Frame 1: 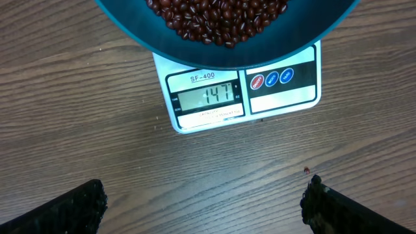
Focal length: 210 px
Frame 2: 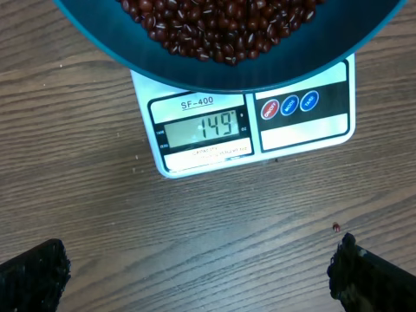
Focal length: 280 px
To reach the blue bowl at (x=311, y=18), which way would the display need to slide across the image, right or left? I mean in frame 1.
right

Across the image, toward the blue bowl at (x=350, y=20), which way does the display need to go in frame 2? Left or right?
right

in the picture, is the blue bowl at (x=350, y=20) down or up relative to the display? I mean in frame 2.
up

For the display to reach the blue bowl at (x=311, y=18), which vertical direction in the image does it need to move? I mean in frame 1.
up

